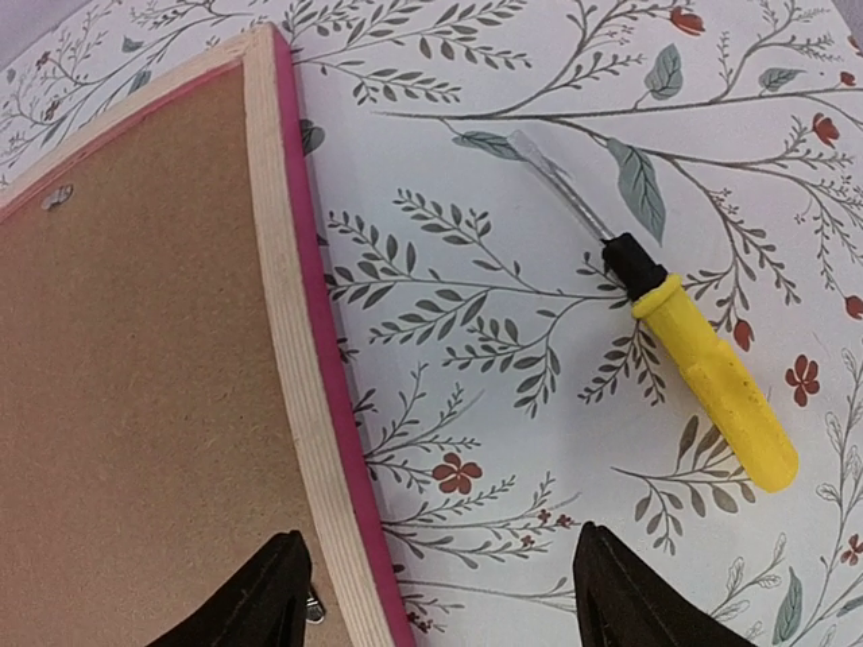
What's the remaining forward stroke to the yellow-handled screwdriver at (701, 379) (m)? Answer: 0.038
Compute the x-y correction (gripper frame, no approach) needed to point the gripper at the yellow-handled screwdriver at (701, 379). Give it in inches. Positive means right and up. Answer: 3.1, 0.8
